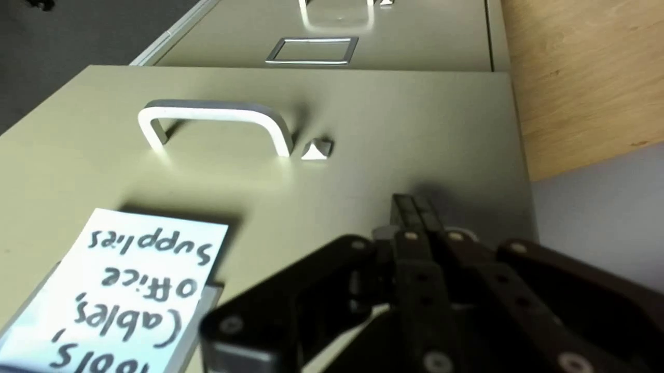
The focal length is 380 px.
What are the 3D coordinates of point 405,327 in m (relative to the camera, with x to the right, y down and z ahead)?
(0.015, 0.029, 0.078)

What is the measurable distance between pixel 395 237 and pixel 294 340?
0.053 m

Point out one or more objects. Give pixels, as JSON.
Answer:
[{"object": "handwritten paper note", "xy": [140, 290]}, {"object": "bar handle", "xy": [218, 111]}]

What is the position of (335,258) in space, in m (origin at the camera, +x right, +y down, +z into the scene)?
(0.000, 0.021, 0.112)

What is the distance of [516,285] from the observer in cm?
9.5

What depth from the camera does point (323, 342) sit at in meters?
0.109

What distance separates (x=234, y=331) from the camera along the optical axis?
0.084 meters

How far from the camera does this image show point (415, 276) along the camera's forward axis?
97mm

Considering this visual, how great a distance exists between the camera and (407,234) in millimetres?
128

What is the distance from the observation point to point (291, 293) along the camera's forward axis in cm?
9.6

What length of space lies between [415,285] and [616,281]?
58 mm

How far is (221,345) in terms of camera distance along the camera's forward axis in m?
0.080

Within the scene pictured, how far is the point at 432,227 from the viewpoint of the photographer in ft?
0.449
